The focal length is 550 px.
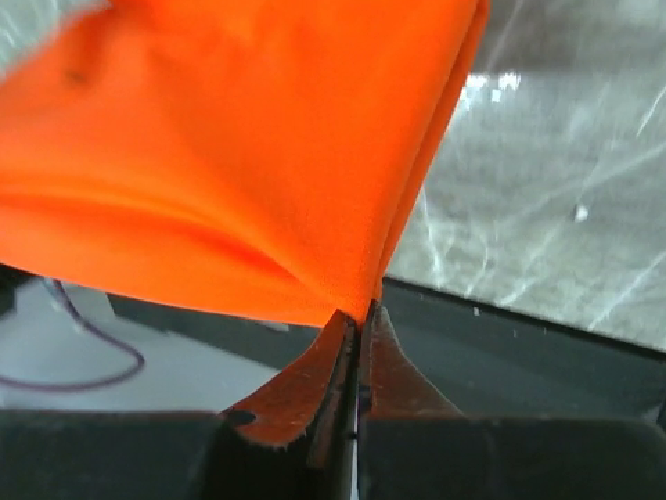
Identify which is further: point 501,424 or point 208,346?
point 208,346

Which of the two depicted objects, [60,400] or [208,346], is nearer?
[208,346]

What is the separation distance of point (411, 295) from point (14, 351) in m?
0.51

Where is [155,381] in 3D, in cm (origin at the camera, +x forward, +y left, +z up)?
(57.4, 18.1, -13.5)

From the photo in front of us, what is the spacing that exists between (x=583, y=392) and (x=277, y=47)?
0.878 ft

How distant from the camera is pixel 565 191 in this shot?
0.896ft

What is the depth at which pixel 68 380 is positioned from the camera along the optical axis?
2.034ft

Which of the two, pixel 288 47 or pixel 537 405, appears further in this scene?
pixel 537 405

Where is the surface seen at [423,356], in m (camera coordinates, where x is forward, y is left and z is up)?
(0.375, -0.063, -0.074)

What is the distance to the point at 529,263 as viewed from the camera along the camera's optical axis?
30.4cm

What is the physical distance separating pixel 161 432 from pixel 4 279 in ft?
1.57

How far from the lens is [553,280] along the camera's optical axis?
30.1 cm

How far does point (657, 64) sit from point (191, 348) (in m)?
0.43

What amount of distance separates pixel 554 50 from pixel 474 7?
0.05 m

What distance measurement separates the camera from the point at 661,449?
0.03m

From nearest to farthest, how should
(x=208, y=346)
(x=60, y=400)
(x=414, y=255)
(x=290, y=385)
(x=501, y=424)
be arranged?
(x=501, y=424)
(x=290, y=385)
(x=414, y=255)
(x=208, y=346)
(x=60, y=400)

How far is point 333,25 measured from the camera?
0.820ft

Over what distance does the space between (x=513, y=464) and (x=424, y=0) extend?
0.24 meters

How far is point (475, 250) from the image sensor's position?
1.039ft

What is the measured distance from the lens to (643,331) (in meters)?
0.29

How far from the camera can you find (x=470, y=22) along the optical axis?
0.23 m

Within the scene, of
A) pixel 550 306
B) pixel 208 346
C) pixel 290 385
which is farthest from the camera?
pixel 208 346

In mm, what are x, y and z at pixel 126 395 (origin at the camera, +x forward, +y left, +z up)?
(601, 220, -156)
